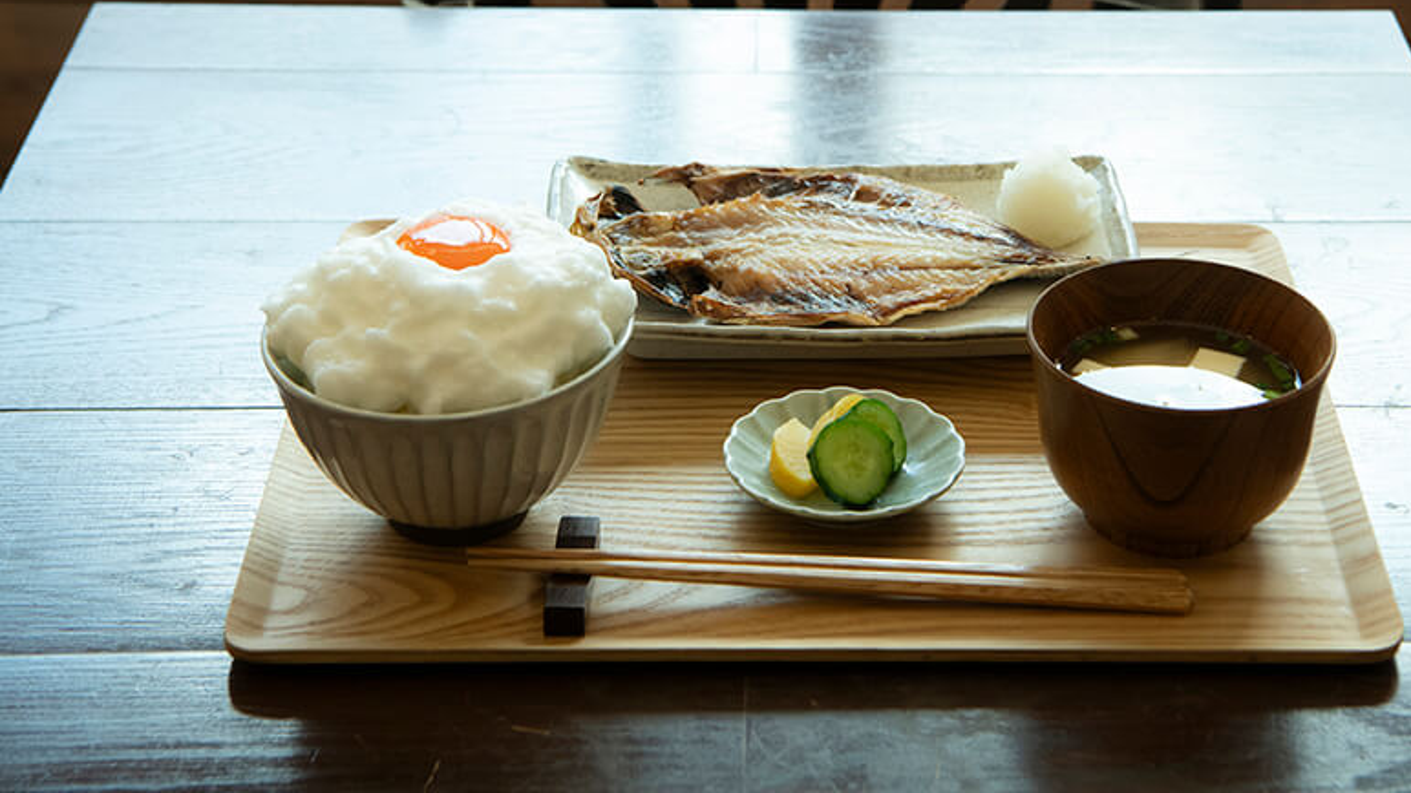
> The wooden soup bowl @ <1170, 444> less wide than 0.05 metres?
no
> The wooden tray @ <691, 499> — depth?
0.884 metres
> What's the range from the camera to the pair of chopsticks @ <872, 574>?
0.834 metres
> Looking at this picture, how long is the pair of chopsticks @ <872, 574>?
0.232 metres
> who is bigger, the small ceramic dish @ <806, 408> or the wooden tray @ <691, 499>?
the wooden tray
> How long is the rectangular ceramic plate @ <850, 342> in actual size?
0.217 metres
